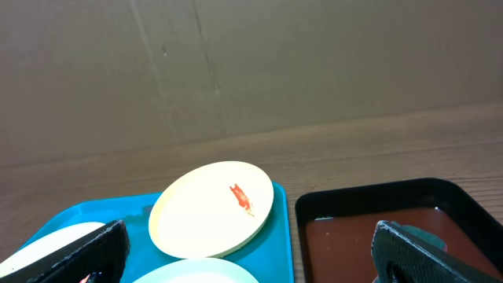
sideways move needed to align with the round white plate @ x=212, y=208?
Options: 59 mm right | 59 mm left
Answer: 59 mm left
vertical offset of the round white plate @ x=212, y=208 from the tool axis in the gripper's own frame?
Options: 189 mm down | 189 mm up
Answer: 189 mm down
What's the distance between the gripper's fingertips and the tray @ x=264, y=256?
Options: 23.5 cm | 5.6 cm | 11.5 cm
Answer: 23.5 cm
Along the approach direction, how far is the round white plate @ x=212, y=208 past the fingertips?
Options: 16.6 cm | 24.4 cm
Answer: 24.4 cm
